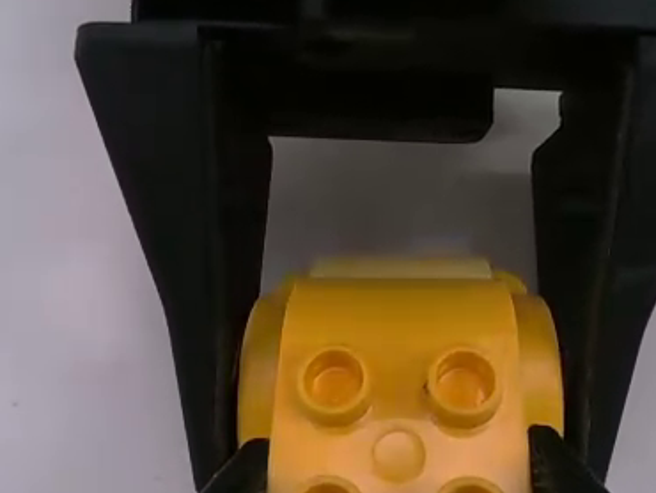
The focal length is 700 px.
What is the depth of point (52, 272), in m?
0.161
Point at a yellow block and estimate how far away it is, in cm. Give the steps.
Location: (394, 382)
Opposite edges: (272, 450), (527, 450)
Apparent size = 527 - 272 = 255 px
Physical size: about 3.2 cm
Depth = focal length * physical size / apparent size = 700 * 3.2 / 255 = 8.8 cm
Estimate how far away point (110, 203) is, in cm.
17.1
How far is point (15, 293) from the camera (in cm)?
15.8
